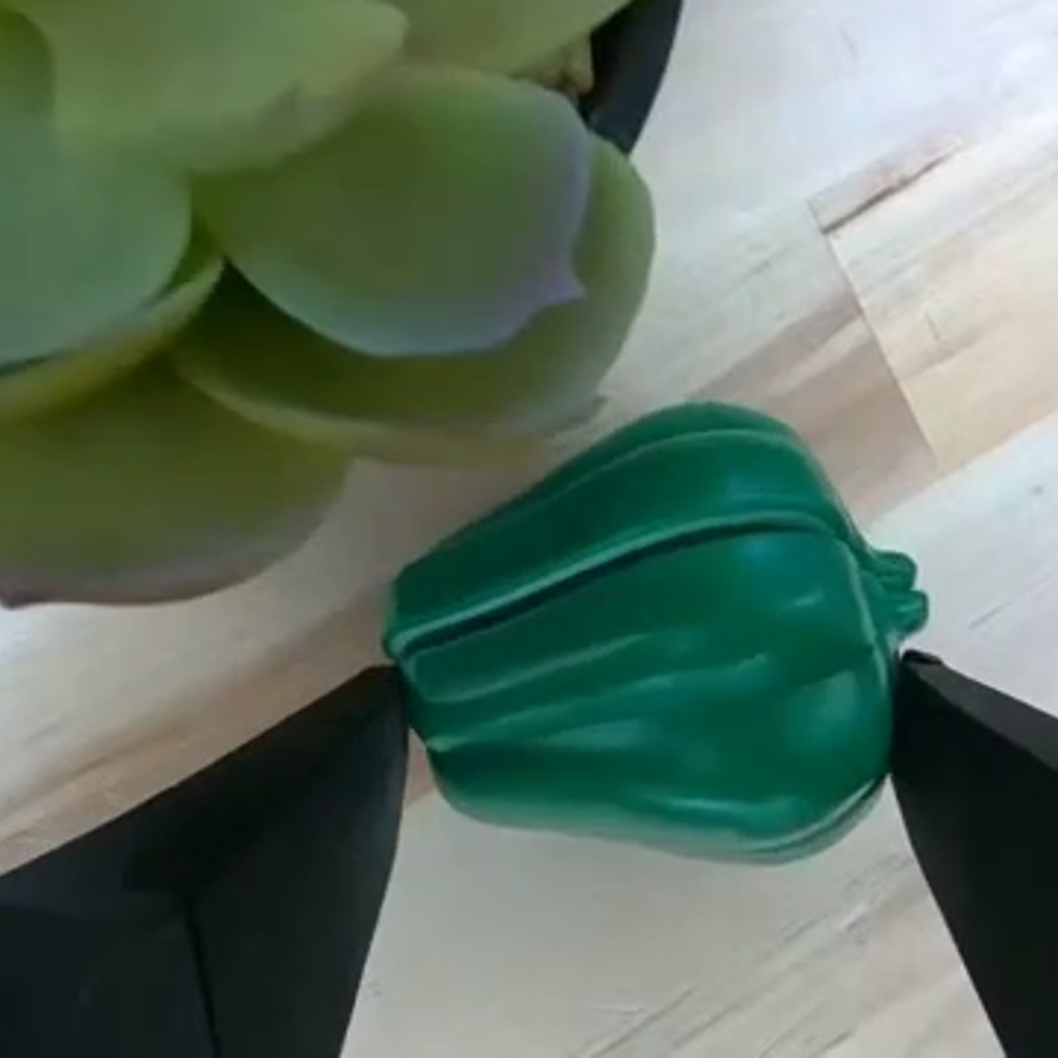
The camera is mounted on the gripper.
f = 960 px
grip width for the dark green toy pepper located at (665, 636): 52 millimetres
